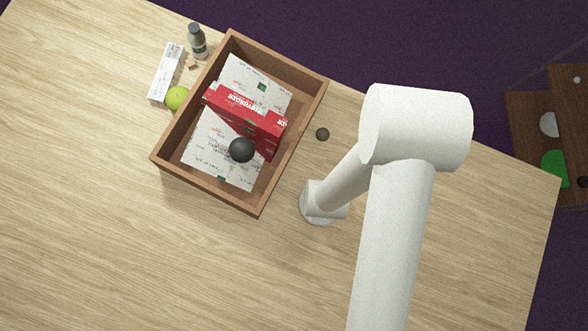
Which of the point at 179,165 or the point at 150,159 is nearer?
the point at 150,159

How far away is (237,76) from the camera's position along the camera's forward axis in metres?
1.03

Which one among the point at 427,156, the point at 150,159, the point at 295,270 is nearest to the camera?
the point at 427,156

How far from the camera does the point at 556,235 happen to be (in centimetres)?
187.8

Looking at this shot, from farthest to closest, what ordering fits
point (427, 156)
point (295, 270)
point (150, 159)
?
1. point (295, 270)
2. point (150, 159)
3. point (427, 156)

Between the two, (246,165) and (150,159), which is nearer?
(150,159)

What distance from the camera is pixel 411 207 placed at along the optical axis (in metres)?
0.45

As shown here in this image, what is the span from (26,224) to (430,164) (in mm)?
1022

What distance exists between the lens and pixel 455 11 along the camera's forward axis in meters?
2.08

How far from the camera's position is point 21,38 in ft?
3.71

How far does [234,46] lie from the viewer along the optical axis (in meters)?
1.13

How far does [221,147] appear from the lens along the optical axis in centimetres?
102.8

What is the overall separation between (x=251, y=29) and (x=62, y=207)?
124.1 centimetres

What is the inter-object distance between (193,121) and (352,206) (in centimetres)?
49.6

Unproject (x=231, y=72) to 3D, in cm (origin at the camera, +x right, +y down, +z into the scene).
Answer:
(-15.6, -23.4, 102.4)

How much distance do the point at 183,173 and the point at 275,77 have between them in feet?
1.31

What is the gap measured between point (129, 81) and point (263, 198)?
520 mm

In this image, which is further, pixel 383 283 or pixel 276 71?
pixel 276 71

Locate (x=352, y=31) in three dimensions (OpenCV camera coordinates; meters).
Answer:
(0.286, -0.660, 2.001)

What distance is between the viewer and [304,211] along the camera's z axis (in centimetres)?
101.3

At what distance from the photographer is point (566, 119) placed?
1.66m

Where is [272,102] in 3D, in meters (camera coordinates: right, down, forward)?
(-0.059, -0.169, 1.096)

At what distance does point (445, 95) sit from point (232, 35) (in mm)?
752
